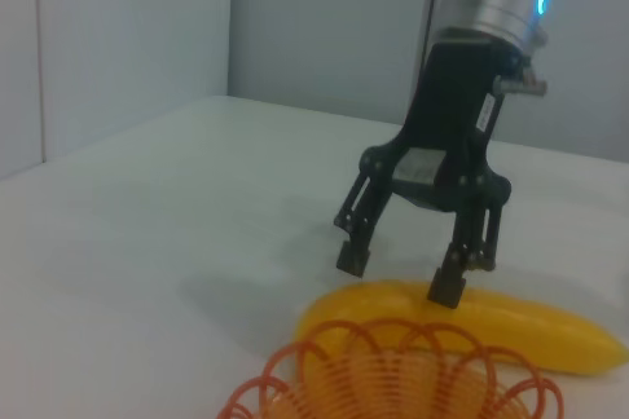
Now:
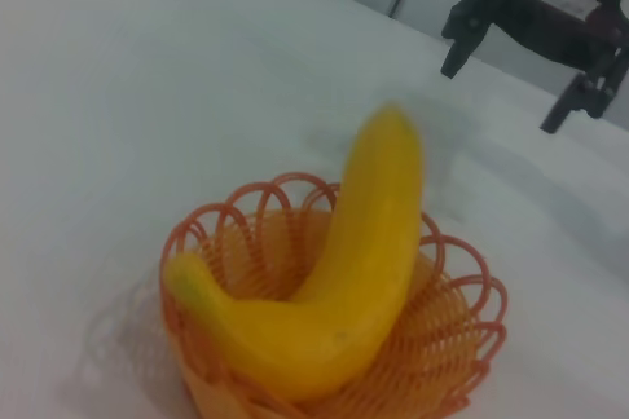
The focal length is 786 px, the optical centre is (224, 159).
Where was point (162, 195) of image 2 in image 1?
[216, 373]
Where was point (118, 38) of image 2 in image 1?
[151, 225]
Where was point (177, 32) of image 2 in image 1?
[206, 203]
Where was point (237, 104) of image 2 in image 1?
[274, 257]
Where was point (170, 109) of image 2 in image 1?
[210, 282]
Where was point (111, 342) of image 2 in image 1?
out of view
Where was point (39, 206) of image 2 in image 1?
[100, 417]
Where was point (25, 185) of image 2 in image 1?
[84, 399]
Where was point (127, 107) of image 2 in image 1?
[169, 292]
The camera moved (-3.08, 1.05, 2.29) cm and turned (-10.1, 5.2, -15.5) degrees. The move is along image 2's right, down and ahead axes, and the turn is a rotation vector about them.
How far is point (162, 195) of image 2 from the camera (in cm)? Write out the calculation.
Match in image 1: (216, 373)
Lens distortion: small
With the camera's turn undone = (216, 373) rotated by (10.1, -5.2, 15.5) degrees = (109, 213)
Shift in x = 109 − 162 = -53 px
Pixels from centre = 109 − 224 = -115 px
Depth = (focal length × move right − pixels from centre × move ahead) ÷ shift = (786 × (-3.08) − (-115) × 2.29) ÷ (-53) = (-2420.88 − (-263.35)) ÷ (-53) = -2157.53 ÷ (-53) = 40.7 cm
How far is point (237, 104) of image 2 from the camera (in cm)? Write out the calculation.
Match in image 1: (274, 257)
Lens distortion: small
With the camera's turn undone = (274, 257) rotated by (10.1, -5.2, 15.5) degrees = (194, 120)
Shift in x = 194 − 237 = -43 px
Pixels from centre = 194 − 224 = -30 px
Depth = (focal length × move right − pixels from centre × move ahead) ÷ shift = (786 × (-3.08) − (-30) × 2.29) ÷ (-43) = (-2420.88 − (-68.7)) ÷ (-43) = -2352.18 ÷ (-43) = 54.7 cm
